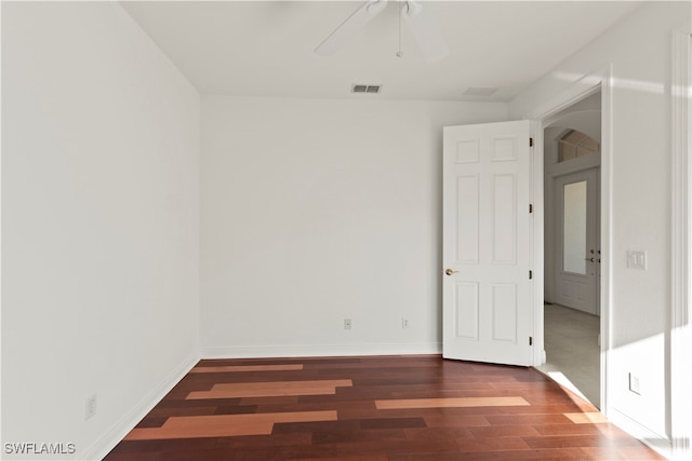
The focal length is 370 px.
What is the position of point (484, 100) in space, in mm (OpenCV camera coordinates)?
(1519, -1418, 4004)

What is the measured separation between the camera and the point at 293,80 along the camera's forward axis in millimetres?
3432

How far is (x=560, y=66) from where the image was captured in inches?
122

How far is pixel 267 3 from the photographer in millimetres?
2295

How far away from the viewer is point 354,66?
3.15 meters

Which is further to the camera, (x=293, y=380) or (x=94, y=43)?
(x=293, y=380)

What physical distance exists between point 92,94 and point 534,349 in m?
4.03

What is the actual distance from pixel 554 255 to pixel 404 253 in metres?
4.35

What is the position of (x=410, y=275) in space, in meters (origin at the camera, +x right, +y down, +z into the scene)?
(0.70, 0.49, 3.97)

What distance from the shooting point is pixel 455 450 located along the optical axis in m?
2.14

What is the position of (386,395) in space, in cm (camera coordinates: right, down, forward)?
(32, 130, 288)

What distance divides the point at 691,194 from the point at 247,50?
9.93 feet

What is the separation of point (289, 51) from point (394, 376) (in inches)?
114

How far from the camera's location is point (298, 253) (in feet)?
12.7

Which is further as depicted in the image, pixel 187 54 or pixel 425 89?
pixel 425 89

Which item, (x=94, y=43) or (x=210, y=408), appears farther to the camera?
(x=210, y=408)

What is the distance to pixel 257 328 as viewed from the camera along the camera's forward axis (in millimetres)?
3828

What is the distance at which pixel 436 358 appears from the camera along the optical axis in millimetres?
3783

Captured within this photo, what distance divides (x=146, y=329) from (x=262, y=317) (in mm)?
1334

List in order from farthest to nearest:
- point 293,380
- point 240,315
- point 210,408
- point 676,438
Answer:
1. point 240,315
2. point 293,380
3. point 210,408
4. point 676,438

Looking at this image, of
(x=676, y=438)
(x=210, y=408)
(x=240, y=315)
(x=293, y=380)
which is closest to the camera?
(x=676, y=438)

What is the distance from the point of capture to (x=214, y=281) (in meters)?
3.79

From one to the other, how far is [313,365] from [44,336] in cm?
232
